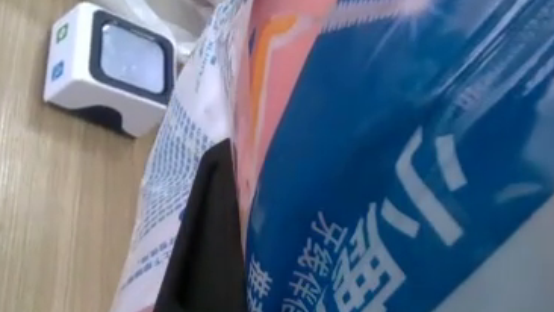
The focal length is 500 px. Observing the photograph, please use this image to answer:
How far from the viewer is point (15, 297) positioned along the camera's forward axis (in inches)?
13.91

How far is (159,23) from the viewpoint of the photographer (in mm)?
548

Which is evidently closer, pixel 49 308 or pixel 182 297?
pixel 182 297

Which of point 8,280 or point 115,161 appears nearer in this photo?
point 8,280

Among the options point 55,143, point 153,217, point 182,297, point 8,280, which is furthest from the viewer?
point 55,143

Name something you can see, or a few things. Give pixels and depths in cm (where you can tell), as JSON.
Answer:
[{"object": "scanner", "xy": [111, 67], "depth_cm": 44.2}, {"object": "pouch", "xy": [444, 177]}]

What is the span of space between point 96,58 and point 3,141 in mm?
109

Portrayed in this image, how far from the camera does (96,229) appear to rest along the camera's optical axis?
1.423 ft

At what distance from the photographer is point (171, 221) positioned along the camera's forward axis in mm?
111

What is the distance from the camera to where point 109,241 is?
442 millimetres

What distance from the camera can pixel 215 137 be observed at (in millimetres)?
109

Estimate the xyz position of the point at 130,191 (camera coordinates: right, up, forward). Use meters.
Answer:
(-0.147, -0.035, 0.481)

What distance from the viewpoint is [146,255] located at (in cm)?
11.3

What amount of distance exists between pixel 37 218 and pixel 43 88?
0.418ft

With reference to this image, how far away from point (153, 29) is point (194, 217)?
0.492m

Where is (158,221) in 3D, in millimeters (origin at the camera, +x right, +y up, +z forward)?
(-29, -16, 117)

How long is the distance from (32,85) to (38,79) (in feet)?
0.034

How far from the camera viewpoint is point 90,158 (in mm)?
457
